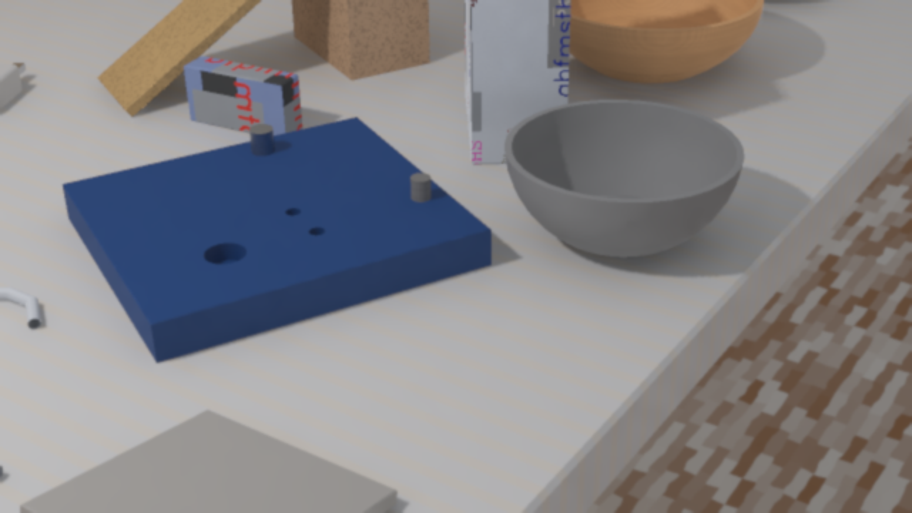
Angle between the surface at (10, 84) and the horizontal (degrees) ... 89
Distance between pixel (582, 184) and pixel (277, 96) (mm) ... 159
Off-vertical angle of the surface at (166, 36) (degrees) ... 57
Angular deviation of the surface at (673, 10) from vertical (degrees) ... 42
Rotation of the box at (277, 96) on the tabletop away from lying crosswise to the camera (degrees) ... 27
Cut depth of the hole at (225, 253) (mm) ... 8
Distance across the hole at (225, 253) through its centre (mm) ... 17
